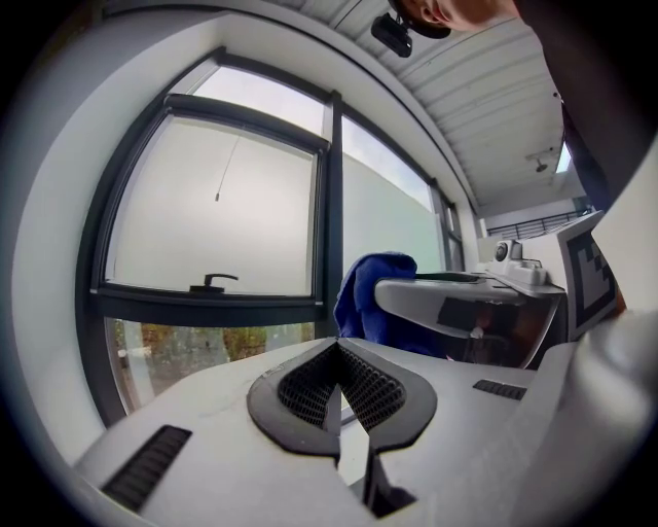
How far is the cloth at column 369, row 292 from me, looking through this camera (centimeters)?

Maybe 13.2cm.

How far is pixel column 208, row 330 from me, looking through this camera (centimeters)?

Maybe 45.3cm.

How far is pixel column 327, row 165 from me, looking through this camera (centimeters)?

Maybe 70.2cm.

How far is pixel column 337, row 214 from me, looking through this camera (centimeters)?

Maybe 67.8cm.

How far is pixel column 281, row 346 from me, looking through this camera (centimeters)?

Maybe 60.4cm.

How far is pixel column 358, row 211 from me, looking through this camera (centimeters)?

Maybe 90.6cm.

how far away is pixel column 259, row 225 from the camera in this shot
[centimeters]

57.1cm, roughly.

